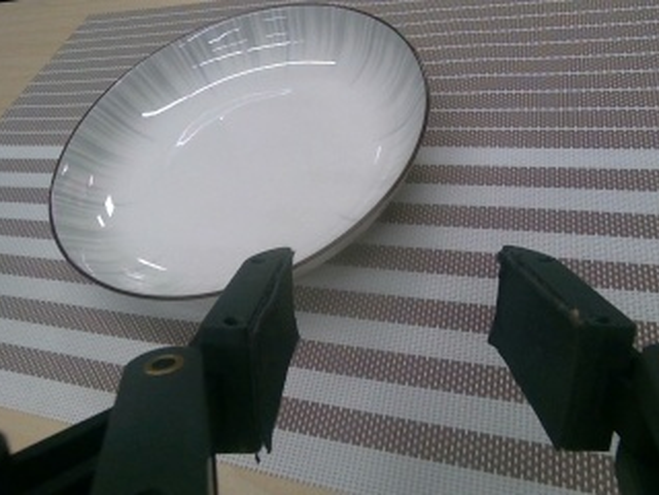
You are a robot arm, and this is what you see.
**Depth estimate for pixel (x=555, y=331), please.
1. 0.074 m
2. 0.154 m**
1. 0.074 m

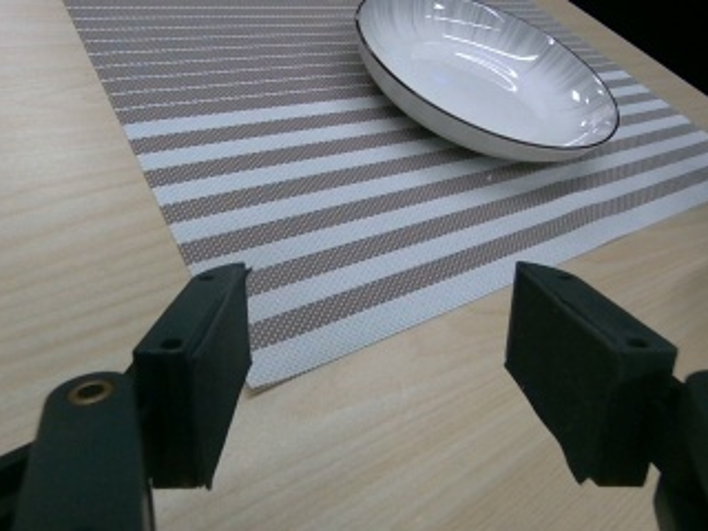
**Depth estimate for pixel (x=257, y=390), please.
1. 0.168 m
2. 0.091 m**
1. 0.168 m

